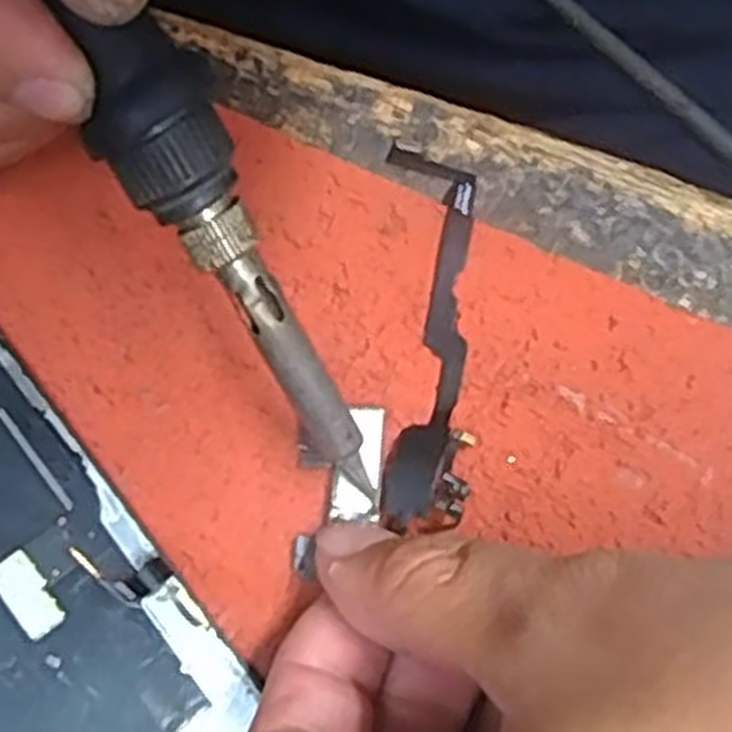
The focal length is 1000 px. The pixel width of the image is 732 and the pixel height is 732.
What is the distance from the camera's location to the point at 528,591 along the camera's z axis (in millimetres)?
141

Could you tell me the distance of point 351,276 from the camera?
210 mm

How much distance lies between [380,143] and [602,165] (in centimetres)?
4.9

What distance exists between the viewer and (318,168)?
0.216 m

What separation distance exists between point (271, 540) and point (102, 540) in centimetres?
3.3

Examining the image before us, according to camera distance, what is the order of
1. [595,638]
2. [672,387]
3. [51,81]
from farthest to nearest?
[672,387]
[51,81]
[595,638]

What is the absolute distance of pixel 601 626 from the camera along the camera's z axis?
4.97 inches

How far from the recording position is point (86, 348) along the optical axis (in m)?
0.199

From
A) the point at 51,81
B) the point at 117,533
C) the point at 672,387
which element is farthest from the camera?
the point at 672,387

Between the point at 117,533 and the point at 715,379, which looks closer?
the point at 117,533

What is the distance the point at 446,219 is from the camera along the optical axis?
0.215m

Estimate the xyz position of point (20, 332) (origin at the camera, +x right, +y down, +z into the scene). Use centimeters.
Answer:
(-7.0, -0.7, 19.8)

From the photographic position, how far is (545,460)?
0.204 m

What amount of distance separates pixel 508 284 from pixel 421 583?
0.078 meters

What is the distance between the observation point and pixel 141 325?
20.2 cm

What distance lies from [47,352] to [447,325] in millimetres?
82

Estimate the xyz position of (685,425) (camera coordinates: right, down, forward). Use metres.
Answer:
(0.063, 0.012, 0.209)

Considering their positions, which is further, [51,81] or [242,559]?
[242,559]

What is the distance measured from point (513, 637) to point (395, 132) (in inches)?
4.96

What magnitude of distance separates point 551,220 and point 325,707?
0.381 ft

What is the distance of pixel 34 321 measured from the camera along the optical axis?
0.199 metres

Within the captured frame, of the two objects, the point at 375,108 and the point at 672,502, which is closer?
the point at 672,502

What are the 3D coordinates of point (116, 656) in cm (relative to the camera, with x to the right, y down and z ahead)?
(-4.6, 5.4, 18.1)
